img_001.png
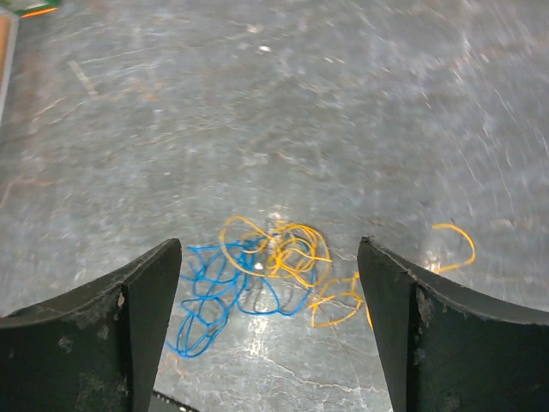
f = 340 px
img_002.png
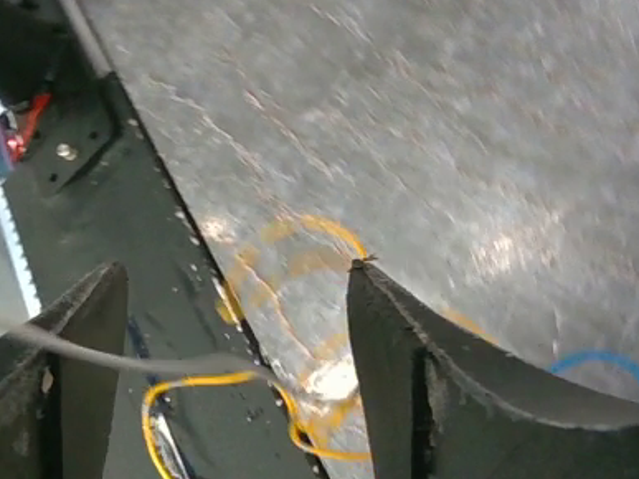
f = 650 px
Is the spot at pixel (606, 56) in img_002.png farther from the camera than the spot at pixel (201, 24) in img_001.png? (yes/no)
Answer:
No.
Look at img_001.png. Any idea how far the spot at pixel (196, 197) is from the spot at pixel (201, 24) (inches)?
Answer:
7.0 inches.
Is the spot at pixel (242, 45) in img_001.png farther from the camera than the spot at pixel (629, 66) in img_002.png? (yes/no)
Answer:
Yes.
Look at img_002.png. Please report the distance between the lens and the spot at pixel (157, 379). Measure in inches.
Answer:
12.9 inches.
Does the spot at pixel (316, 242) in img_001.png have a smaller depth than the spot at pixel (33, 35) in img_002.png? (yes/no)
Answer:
Yes.
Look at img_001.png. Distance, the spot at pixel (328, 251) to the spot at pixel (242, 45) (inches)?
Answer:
8.3 inches.
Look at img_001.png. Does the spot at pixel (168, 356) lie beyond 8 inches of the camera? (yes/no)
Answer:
Yes.
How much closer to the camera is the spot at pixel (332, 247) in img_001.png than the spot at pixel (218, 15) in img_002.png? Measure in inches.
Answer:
3.1 inches.
